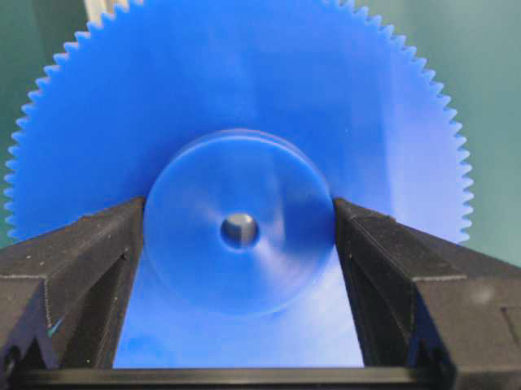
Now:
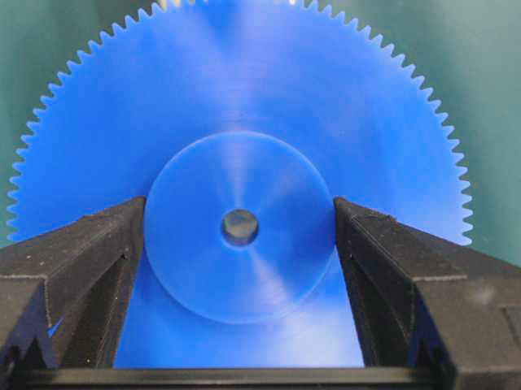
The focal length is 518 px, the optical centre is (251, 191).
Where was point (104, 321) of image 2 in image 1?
on the gripper
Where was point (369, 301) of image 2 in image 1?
on the gripper
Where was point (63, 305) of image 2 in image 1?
on the gripper
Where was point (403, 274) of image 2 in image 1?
on the gripper
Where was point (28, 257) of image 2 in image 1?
on the gripper
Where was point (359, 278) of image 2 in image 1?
on the gripper
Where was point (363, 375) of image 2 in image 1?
on the gripper
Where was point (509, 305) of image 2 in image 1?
on the gripper
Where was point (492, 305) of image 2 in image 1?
on the gripper
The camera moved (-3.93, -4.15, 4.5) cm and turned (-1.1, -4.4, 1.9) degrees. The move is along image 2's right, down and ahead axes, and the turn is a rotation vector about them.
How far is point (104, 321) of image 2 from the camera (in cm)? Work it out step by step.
Match in image 1: it moves with the camera, so can't triangulate
Depth by eye ~ 13.2 cm
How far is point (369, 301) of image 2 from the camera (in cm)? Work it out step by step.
Match in image 1: it moves with the camera, so can't triangulate
Depth by eye ~ 13.4 cm
